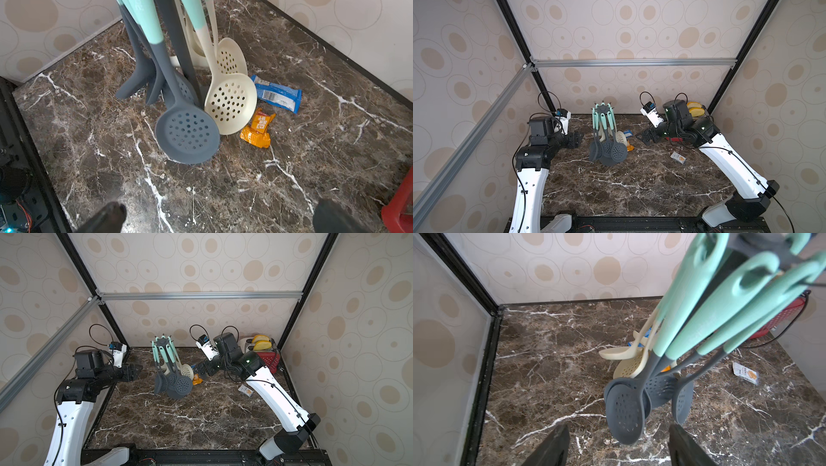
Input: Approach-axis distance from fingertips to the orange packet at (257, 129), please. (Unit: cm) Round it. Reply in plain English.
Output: Looks like 30 centimetres.
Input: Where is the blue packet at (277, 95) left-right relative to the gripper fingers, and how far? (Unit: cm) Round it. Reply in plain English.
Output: 13 centimetres to the right, more or less.
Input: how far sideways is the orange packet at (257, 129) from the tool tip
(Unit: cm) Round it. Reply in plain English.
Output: 8 centimetres to the right.
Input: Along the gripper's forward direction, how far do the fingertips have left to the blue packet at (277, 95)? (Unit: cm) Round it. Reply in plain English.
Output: 36 centimetres ahead.
